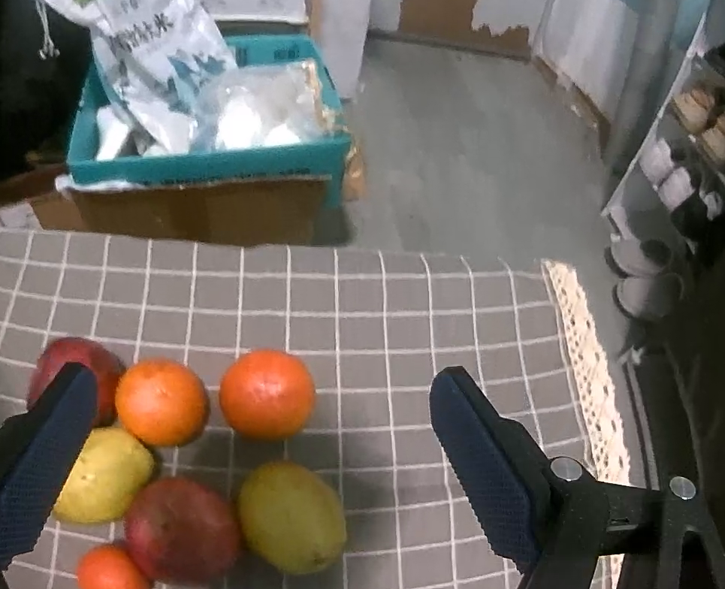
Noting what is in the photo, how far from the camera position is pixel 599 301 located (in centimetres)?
96.6

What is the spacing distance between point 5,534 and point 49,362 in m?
0.241

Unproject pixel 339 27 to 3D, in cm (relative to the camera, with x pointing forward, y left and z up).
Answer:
(100.0, 3.2, 64.6)

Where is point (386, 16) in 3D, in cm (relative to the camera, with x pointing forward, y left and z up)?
(143.2, -12.7, 96.8)

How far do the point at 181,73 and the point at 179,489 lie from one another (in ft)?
1.604

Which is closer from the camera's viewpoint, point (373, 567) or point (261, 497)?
point (261, 497)

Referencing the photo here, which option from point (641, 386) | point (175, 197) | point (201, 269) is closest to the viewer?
point (201, 269)

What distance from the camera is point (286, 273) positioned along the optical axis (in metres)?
0.383

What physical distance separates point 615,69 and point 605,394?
4.669 feet

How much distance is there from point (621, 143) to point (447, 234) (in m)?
0.736

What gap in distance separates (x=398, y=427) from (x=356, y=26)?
1000 mm

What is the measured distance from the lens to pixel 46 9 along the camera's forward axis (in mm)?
368

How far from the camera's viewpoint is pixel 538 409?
36.3 cm

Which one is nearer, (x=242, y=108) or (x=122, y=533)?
(x=122, y=533)

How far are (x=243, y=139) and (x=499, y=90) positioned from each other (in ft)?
3.917

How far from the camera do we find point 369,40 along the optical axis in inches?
58.10

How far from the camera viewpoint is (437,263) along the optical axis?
1.348 feet

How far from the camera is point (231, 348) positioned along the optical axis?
1.169ft

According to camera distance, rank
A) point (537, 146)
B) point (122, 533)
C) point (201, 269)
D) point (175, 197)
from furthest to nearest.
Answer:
1. point (537, 146)
2. point (175, 197)
3. point (201, 269)
4. point (122, 533)

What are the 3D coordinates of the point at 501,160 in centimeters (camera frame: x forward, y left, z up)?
(118.4, -38.8, 34.8)

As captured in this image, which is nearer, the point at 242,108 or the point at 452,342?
the point at 452,342

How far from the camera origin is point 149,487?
0.243 m

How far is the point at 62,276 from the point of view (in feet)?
1.119
